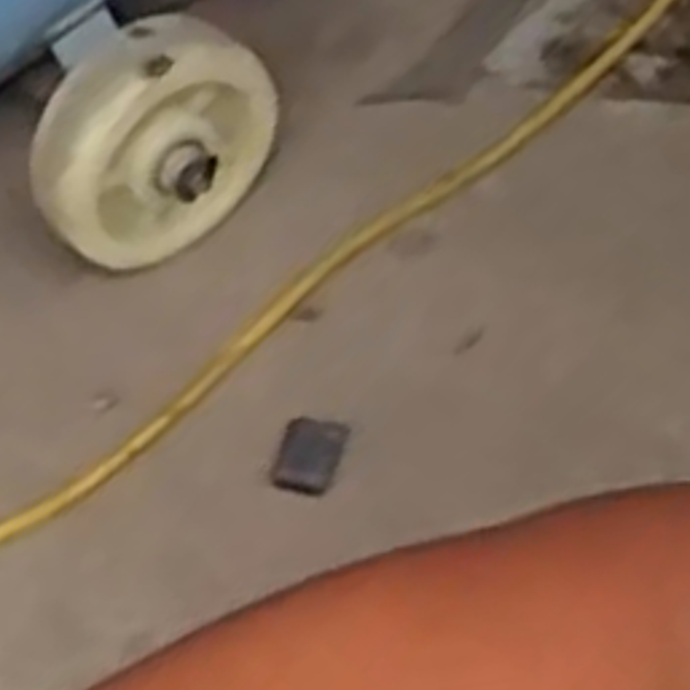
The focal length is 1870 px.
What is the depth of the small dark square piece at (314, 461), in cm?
94.6
